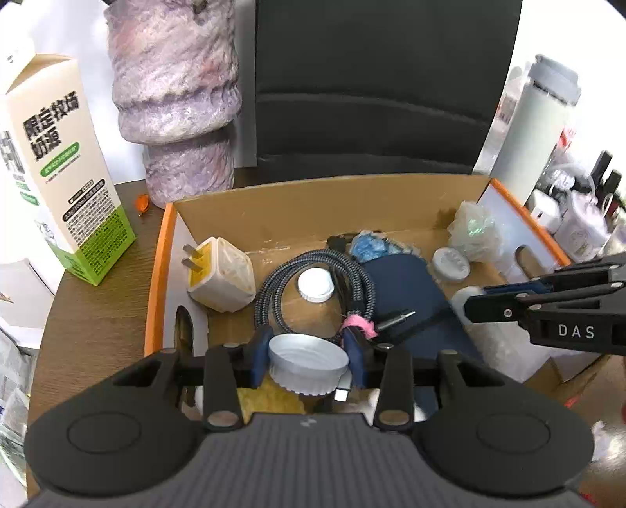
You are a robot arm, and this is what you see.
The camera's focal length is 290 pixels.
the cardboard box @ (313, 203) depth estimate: 9.6 in
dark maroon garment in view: no
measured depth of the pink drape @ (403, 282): can't see any pink drape
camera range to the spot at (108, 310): 8.4 in
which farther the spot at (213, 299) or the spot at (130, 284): the spot at (130, 284)
